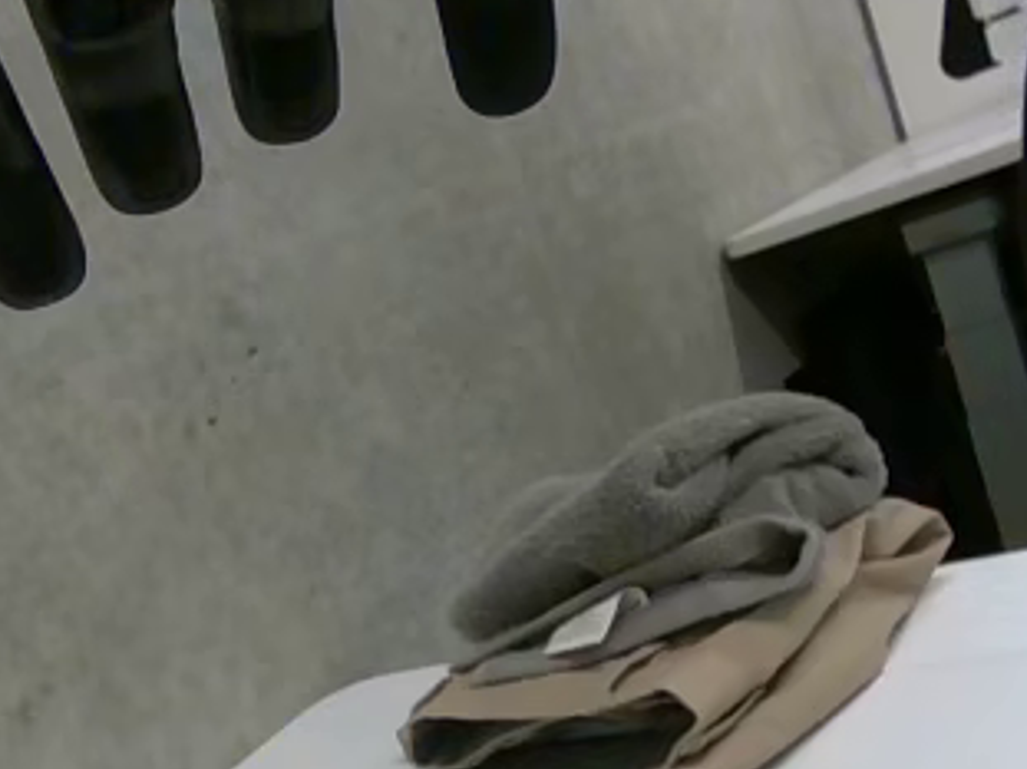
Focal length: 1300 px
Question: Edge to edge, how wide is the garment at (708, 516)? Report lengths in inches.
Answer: 3.3

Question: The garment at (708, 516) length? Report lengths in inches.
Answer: 8.7

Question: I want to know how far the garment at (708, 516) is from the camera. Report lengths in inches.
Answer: 22.9

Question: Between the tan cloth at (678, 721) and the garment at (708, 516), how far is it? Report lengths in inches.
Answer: 3.8

